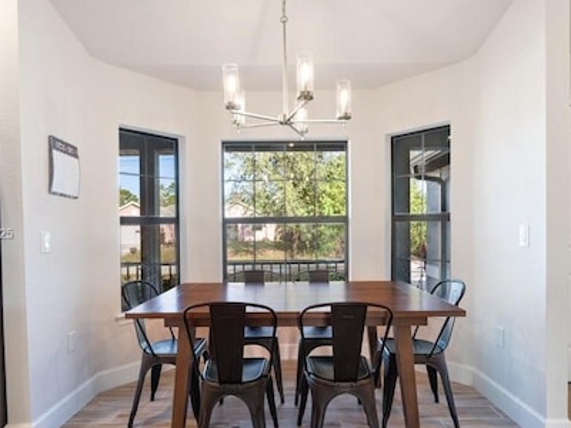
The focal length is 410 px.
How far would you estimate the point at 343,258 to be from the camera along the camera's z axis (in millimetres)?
3786

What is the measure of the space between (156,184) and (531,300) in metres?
2.96

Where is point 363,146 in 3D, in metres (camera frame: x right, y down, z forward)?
(0.70, -0.60, 3.71)

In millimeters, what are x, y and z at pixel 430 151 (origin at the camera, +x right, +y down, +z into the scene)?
(1240, -524, 3518)

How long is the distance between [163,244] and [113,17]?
179 centimetres

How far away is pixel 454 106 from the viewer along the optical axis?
325cm

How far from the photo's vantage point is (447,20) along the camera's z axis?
9.06 feet

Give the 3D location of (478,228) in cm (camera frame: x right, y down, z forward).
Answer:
(144, 12, 303)

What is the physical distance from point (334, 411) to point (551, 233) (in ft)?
5.52

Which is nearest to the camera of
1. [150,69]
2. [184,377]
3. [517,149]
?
[184,377]

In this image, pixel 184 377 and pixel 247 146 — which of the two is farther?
pixel 247 146

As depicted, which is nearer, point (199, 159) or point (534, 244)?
point (534, 244)

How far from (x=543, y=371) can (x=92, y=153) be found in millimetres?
3237

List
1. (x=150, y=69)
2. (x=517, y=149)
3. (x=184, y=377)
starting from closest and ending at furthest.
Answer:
1. (x=184, y=377)
2. (x=517, y=149)
3. (x=150, y=69)

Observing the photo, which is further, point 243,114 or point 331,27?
point 331,27

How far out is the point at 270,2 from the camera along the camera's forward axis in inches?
103

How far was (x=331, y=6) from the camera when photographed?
266 cm

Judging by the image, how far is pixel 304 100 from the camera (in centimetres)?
202

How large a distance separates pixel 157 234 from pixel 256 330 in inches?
52.7

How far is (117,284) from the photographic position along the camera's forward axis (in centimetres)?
320

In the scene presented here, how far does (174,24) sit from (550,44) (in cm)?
228

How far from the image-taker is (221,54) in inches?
122

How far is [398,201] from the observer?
3709 mm
